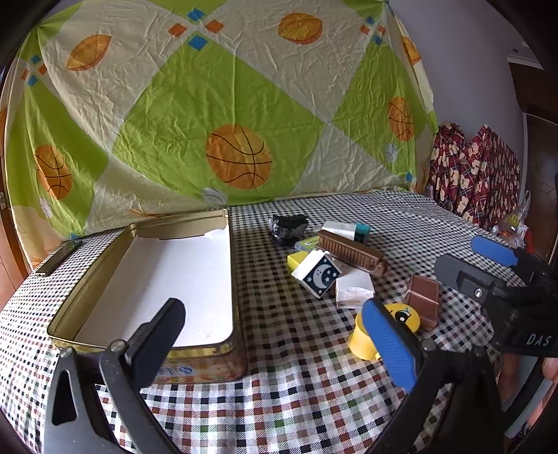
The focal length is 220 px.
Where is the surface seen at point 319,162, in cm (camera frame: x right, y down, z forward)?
(12.4, -20.2, 52.9)

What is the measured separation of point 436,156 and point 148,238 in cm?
100.9

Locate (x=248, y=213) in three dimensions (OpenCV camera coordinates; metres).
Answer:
(-0.056, -0.057, 0.485)

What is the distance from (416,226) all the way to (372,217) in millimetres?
106

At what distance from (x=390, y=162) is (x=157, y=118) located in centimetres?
67.5

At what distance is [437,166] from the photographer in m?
0.64

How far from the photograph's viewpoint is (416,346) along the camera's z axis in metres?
0.06

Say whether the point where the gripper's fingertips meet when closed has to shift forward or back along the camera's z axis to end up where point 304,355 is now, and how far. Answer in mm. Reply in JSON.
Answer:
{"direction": "forward", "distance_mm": 31}

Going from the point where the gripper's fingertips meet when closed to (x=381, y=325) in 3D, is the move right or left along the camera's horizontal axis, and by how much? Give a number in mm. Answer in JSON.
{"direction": "right", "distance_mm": 51}

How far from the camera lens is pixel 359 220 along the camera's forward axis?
0.43 m

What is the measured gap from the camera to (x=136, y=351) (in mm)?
60

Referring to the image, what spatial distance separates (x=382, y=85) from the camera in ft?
1.56

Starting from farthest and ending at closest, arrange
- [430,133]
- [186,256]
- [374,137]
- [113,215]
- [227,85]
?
[430,133]
[374,137]
[113,215]
[227,85]
[186,256]

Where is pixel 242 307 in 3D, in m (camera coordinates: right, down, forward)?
(-0.033, 0.075, 0.222)

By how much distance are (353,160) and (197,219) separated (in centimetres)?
45.4

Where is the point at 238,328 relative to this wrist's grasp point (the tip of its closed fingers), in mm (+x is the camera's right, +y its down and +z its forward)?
(-24, 27, 7)

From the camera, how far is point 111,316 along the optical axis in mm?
184

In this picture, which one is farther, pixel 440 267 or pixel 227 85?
pixel 227 85

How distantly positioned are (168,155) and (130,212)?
0.18m

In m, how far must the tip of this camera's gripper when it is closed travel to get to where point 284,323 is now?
0.08

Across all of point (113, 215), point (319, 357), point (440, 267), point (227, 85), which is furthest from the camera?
point (113, 215)

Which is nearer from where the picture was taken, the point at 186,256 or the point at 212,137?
the point at 186,256

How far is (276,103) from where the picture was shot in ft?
1.42

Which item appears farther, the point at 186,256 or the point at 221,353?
the point at 186,256

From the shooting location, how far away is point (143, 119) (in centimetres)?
35.4

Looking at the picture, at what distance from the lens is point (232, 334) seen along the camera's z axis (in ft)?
0.42

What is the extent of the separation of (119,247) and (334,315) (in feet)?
1.10
